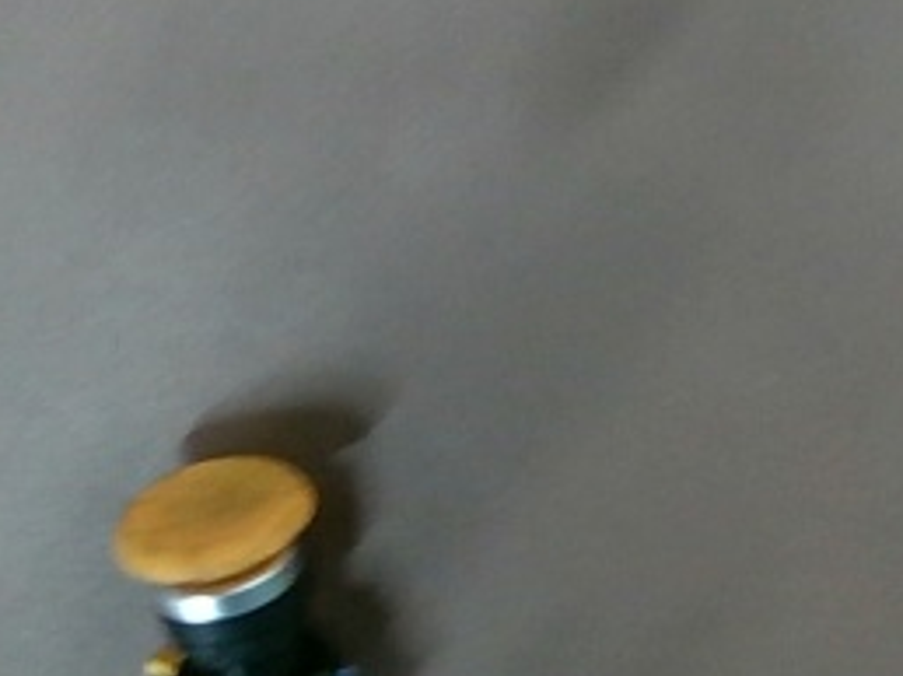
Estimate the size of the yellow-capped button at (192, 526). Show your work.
Physical size ≈ 3.8 cm
Endpoints: (115, 546), (315, 496)
Apparent size = √((315 − 115)² + (546 − 496)²) = 206 px
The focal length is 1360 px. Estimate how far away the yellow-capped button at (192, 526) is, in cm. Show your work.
Depth = focal length × physical size ÷ apparent size = 1360 × 3.8 ÷ 206 = 25.1 cm
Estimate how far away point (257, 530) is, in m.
0.252
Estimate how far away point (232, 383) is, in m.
0.275
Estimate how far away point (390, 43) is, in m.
0.248
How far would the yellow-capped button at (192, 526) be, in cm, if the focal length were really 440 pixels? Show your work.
Depth = focal length × physical size ÷ apparent size = 440 × 3.8 ÷ 206 = 8.1 cm
